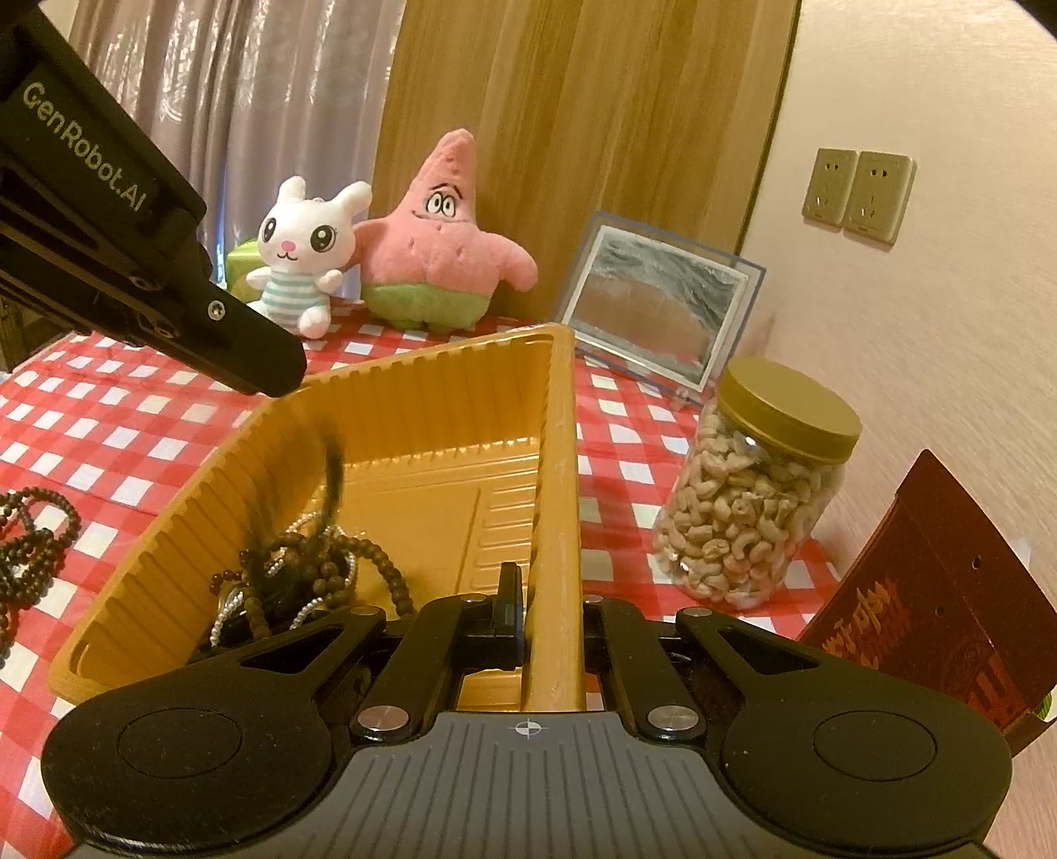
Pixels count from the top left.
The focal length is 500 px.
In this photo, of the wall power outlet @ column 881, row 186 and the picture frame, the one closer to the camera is the wall power outlet.
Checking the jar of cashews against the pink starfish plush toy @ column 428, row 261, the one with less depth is the jar of cashews.
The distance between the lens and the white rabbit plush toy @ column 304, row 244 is 44cm.
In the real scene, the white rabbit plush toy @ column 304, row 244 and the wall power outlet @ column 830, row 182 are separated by 54cm, point to point.
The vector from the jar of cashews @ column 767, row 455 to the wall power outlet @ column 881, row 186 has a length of 30cm.
